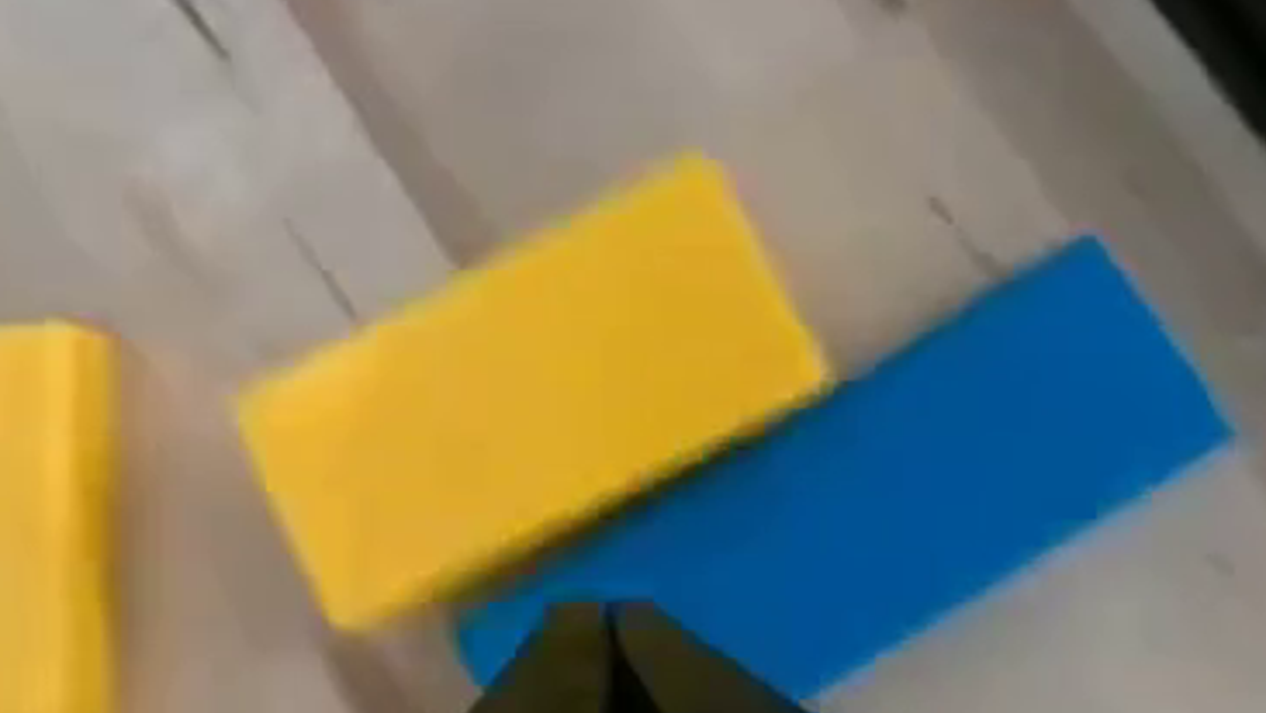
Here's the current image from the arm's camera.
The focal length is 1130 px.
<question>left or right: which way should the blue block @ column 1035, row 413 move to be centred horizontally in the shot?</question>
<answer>left</answer>
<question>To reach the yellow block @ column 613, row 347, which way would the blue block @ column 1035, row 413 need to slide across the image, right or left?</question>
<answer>left</answer>
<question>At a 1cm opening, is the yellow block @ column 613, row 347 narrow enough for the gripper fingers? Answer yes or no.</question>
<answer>no</answer>
